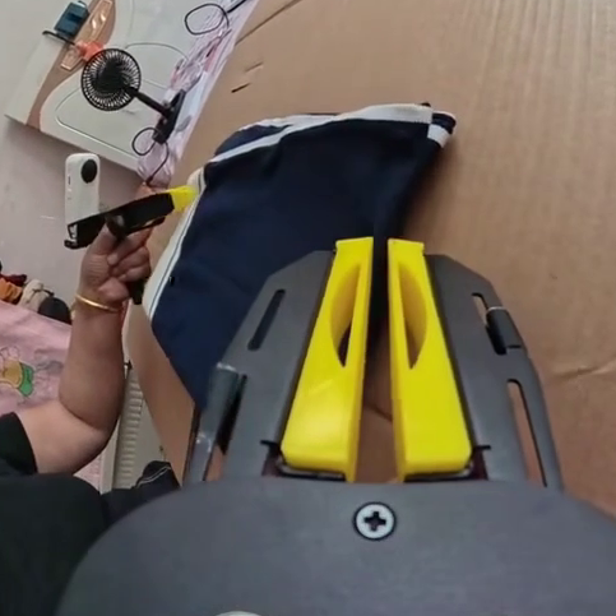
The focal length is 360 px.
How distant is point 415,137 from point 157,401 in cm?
63.6

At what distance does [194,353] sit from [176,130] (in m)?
0.926

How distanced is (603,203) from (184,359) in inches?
17.80

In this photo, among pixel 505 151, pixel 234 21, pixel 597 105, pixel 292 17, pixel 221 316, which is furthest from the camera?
pixel 234 21

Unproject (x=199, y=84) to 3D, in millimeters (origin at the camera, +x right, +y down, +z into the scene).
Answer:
(-392, -716, 1026)

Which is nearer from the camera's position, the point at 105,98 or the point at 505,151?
the point at 505,151

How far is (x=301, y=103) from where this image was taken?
0.422 metres

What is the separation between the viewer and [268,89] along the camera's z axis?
0.533m

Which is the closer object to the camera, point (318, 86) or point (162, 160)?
point (318, 86)

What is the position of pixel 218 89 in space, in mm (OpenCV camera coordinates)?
(-253, -548, 810)

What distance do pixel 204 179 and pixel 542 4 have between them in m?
0.460

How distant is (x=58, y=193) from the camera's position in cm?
145.7

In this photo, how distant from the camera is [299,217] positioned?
0.313 m

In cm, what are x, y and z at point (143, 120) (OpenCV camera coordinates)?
(-77.4, -79.3, 139.3)

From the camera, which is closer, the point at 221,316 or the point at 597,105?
the point at 597,105

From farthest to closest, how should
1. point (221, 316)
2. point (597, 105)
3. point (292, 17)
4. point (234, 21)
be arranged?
point (234, 21) > point (292, 17) > point (221, 316) > point (597, 105)

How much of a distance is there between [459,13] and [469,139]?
0.502 feet

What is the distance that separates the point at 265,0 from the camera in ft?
2.557

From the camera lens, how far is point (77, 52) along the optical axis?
1159 millimetres

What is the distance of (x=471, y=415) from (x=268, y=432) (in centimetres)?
4.1

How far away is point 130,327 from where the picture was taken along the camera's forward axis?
93.3 centimetres

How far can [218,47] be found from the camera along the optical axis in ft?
3.464

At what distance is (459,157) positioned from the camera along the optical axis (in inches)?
8.51
